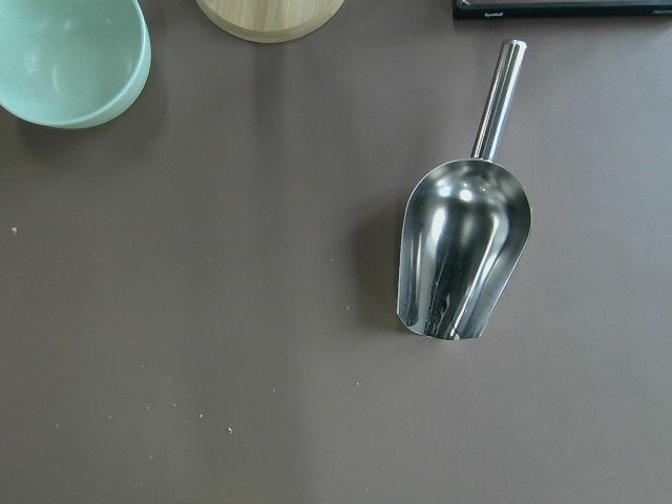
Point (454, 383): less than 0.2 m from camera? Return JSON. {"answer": false}
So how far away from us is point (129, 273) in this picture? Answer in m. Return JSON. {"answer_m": 0.417}
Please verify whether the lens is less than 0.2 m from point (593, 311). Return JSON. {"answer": false}
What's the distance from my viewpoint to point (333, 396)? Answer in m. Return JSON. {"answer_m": 0.406}
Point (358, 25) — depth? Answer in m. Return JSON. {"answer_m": 0.429}
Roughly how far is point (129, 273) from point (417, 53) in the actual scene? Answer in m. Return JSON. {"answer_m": 0.315}
